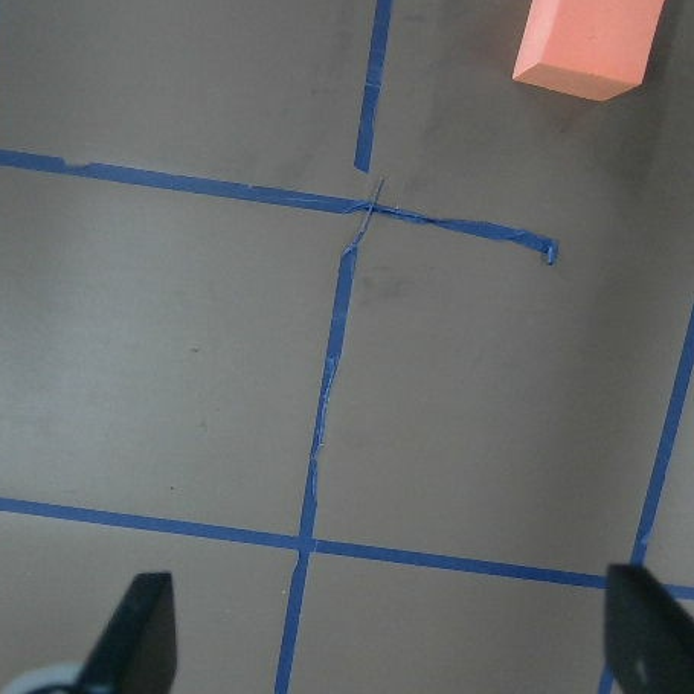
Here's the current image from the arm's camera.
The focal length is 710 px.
The orange block sits 346 mm from the gripper's fingertips.
